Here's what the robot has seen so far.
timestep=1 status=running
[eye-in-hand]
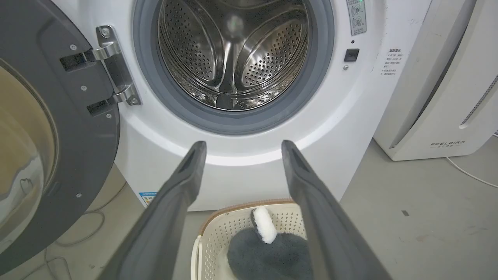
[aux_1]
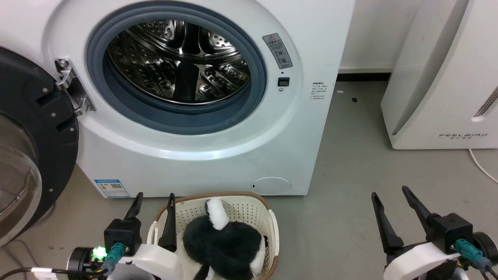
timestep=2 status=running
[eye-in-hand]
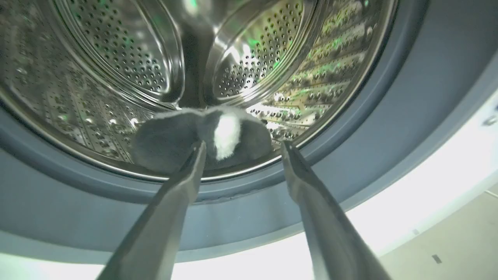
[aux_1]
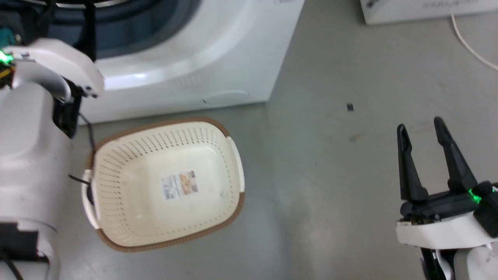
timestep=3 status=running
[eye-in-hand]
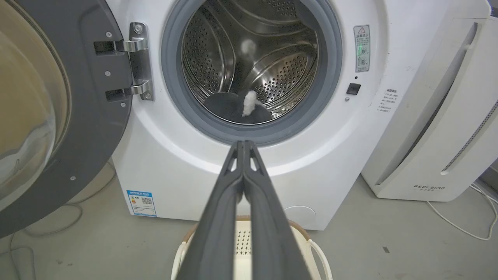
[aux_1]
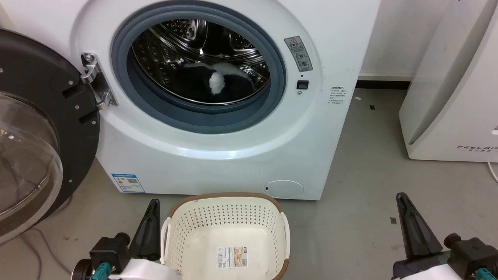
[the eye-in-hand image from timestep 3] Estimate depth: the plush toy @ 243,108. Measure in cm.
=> ~50.7 cm
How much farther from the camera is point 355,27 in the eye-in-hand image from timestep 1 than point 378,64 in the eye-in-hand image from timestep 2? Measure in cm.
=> 14.3 cm
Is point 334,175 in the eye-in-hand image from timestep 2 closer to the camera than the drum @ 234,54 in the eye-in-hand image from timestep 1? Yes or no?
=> Yes
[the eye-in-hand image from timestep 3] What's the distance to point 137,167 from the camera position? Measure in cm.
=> ~46.5 cm
